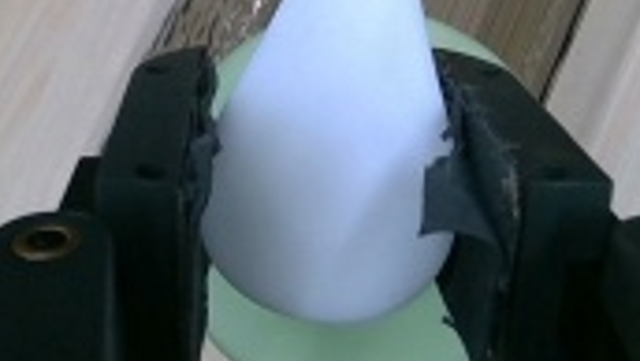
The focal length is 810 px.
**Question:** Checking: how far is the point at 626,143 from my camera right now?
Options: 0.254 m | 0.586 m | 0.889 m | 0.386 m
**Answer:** 0.386 m

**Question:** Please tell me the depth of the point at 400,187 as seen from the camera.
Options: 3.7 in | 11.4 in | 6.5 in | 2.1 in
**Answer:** 3.7 in

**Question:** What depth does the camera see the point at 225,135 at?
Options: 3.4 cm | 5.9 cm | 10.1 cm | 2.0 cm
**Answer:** 10.1 cm

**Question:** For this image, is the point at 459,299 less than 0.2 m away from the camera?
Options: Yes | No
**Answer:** Yes

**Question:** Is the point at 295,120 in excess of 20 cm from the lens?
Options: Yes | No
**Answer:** No

